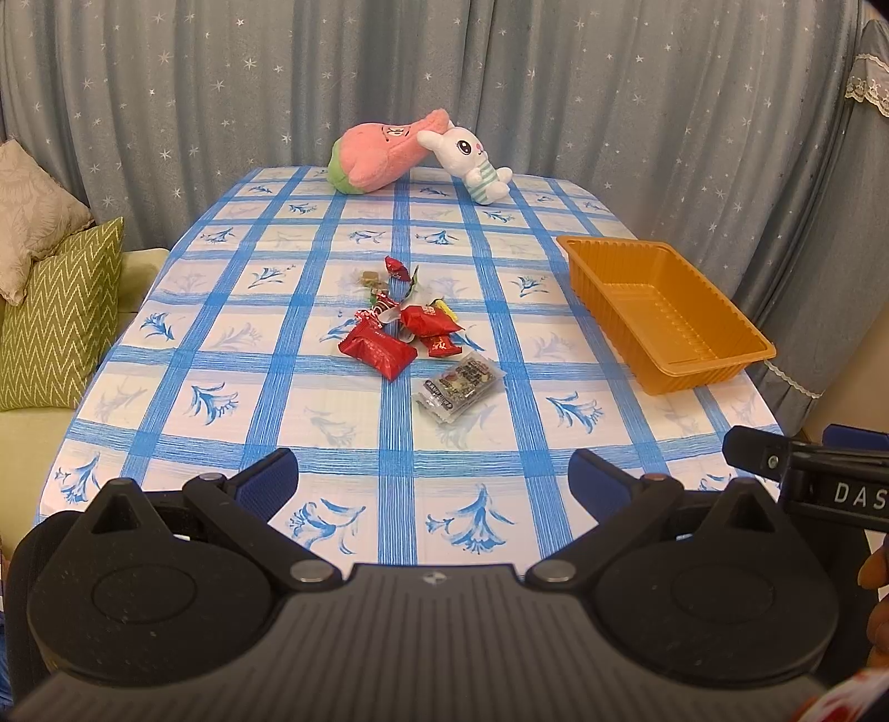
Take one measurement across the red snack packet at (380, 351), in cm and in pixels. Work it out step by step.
Physical size ~ 6.3 cm
Edge pixels: (352, 330), (403, 369)
Size in pixels = sqrt((403 - 352)**2 + (369 - 330)**2) = 64 px
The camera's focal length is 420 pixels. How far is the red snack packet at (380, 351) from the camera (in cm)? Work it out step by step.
Depth = focal length * physical size / size in pixels = 420 * 6.3 / 64 = 41.3 cm
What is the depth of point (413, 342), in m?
0.44
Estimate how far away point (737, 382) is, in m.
0.43
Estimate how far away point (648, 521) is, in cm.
7.1
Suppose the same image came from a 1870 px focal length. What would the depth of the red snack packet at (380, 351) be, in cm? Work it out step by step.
Depth = focal length * physical size / size in pixels = 1870 * 6.3 / 64 = 184.1 cm
